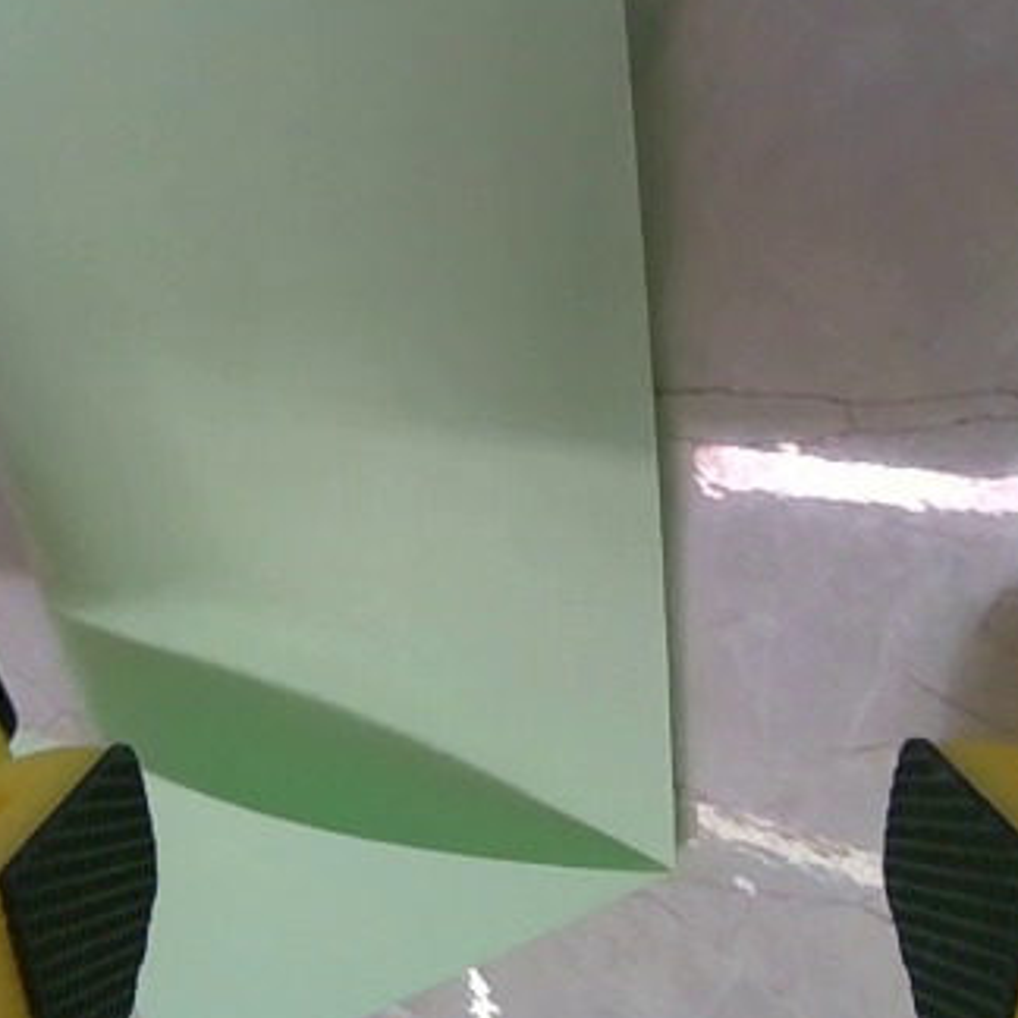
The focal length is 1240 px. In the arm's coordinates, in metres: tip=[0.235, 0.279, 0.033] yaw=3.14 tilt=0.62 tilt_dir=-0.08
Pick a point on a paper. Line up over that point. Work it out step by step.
Paper: at (256, 117)
Where the gripper would land: (672, 639)
Offset right in the picture ≈ -0.042 m
Offset up in the picture ≈ 0.044 m
Picture right, in the arm's axes = (cos(yaw), sin(yaw)) = (cos(3.14), sin(3.14)) = (-1.000, 0.002)
Picture up, in the arm's axes = (-sin(yaw), cos(yaw)) = (-0.002, -1.000)
Move = offset right · picture right + offset up · picture up = -0.042 · (-1.000, 0.002) + 0.044 · (-0.002, -1.000) = (0.042, -0.044) m
Target = tip + move = (0.235, 0.279) + (0.042, -0.044) = (0.277, 0.235) m
Distance to move = √(0.042² + (-0.044)²) = 0.061 m
Already lined up (within 0.02 m)? 0.061 ≥ 0.02, so no
